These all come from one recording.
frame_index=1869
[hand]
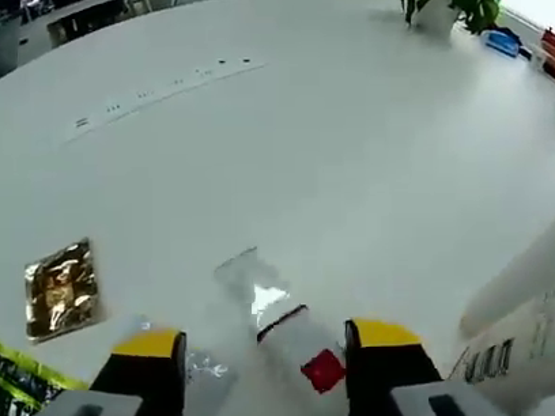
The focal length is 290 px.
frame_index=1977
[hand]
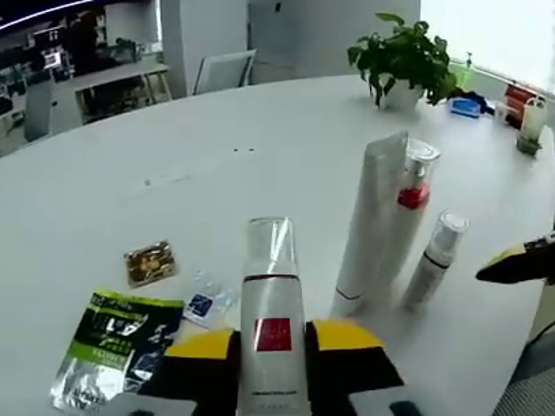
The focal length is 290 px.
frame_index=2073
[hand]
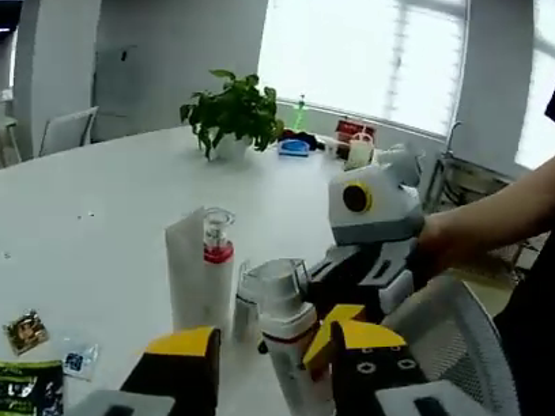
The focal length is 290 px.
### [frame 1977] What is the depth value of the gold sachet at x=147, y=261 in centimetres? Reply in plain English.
About 33.6 cm from the camera.

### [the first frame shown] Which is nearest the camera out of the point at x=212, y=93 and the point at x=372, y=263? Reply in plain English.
Closer: the point at x=372, y=263

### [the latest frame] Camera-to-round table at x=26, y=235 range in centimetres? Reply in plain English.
Its depth is about 42.8 cm.

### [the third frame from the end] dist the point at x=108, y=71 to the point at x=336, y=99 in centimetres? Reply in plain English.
Approximately 35.5 cm.

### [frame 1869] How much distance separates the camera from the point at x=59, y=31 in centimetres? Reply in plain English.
About 142.3 cm.

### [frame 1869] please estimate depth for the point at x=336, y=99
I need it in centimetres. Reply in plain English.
Roughly 29.5 cm.

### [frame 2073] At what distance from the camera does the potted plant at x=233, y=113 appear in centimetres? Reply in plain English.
Maybe 93.9 cm.

